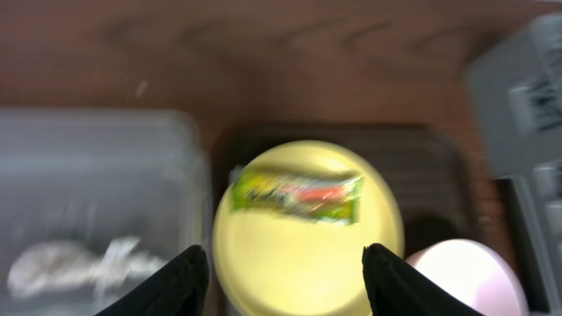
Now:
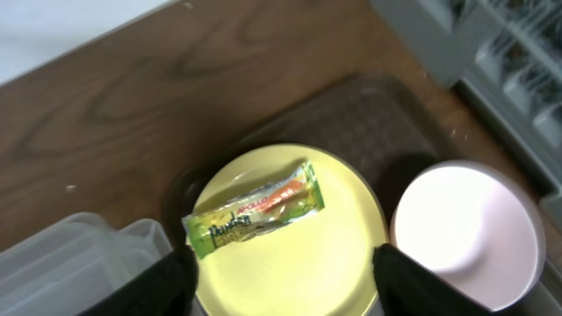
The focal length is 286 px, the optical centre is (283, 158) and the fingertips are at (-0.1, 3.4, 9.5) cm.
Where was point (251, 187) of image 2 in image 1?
[303, 173]
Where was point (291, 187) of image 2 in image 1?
[334, 192]
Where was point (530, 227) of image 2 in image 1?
out of view
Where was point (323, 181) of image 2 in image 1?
[363, 202]
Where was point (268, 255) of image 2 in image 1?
[287, 240]
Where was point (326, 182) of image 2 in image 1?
[364, 204]
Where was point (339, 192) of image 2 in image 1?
[370, 219]
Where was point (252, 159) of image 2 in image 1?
[314, 150]
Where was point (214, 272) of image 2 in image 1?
[235, 231]
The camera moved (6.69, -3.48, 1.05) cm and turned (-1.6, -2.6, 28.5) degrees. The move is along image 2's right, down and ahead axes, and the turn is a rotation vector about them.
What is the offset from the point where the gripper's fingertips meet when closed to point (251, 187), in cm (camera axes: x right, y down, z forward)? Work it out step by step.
In image 1: (303, 173)
Lens distortion: small
With the camera's turn undone = (303, 173) rotated by (1.6, 2.6, -28.5) degrees = (318, 151)
Disparity in x = 318 − 251 = 67 px
Pixels from centre = 318 − 283 = 35 px
Depth = (focal length × move right − pixels from centre × move ahead) / disparity = (286 × 6.69 − 35 × 1.05) / 67 = (1913.34 − 36.75) / 67 = 1876.59 / 67 = 28.0 cm
Right of the camera = (x − centre x) × depth / focal length = (251 − 283) × 28.0 / 286 = -3.1 cm
Down from the camera = (y − centre y) × depth / focal length = (187 − 158) × 28.0 / 286 = 2.8 cm
From the fingertips = (right, down, depth) − fingertips = (-3.1, 2.8, 28.0) − (-0.1, 3.4, 9.5) = (-3.0, -0.6, 18.5) cm
Between the fingers? no
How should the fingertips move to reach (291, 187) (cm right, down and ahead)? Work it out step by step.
In image 1: (334, 192)
Lens distortion: small
With the camera's turn undone = (334, 192) rotated by (1.6, 2.6, -28.5) degrees = (355, 153)
Disparity in x = 355 − 291 = 64 px
Pixels from centre = 355 − 283 = 72 px
Depth = (focal length × move right − pixels from centre × move ahead) / disparity = (286 × 6.69 − 72 × 1.05) / 64 = (1913.34 − 75.6) / 64 = 1837.74 / 64 = 28.7 cm
Right of the camera = (x − centre x) × depth / focal length = (291 − 283) × 28.7 / 286 = 0.8 cm
Down from the camera = (y − centre y) × depth / focal length = (187 − 158) × 28.7 / 286 = 2.9 cm
From the fingertips = (right, down, depth) − fingertips = (0.8, 2.9, 28.7) − (-0.1, 3.4, 9.5) = (0.9, -0.5, 19.2) cm
Between the fingers? no
